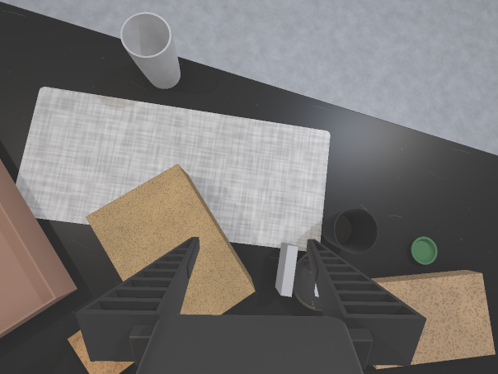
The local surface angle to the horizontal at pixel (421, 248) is 0°.
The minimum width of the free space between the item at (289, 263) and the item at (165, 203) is 4 cm.
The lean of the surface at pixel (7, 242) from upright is 90°.
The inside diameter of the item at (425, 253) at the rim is 4 cm.
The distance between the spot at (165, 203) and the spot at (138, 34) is 28 cm.
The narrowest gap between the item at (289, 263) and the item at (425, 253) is 22 cm.
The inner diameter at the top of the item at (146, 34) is 7 cm.
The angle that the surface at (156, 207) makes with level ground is 0°.
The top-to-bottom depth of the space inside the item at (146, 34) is 10 cm.
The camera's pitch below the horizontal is 82°.
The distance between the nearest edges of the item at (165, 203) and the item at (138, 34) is 16 cm.
